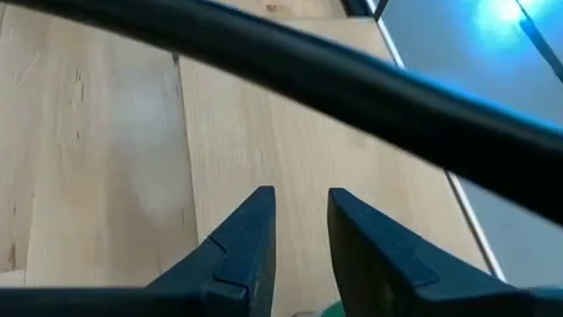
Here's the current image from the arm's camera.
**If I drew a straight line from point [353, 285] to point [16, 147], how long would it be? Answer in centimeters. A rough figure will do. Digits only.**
32

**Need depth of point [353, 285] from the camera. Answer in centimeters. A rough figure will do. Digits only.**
9

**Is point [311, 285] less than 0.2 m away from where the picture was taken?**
no

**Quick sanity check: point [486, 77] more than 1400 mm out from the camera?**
yes

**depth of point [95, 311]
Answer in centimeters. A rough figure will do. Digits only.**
3

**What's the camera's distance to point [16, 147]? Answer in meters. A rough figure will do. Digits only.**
0.31

